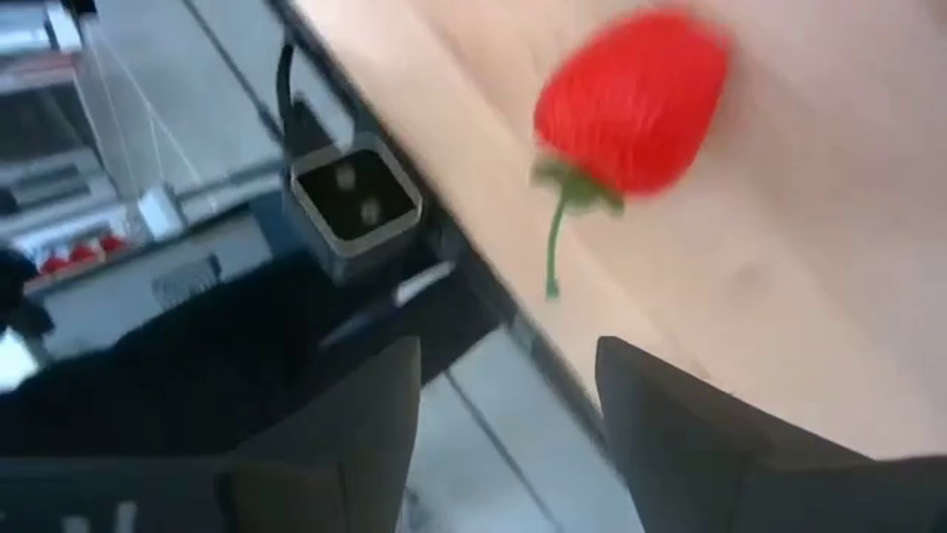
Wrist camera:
Is the strip of image to the left of the large red strawberry at 629,96 wider than the strip to its right?
Yes.

Which half of the photo should I crop off to remove the large red strawberry at 629,96, right or left?
Right.

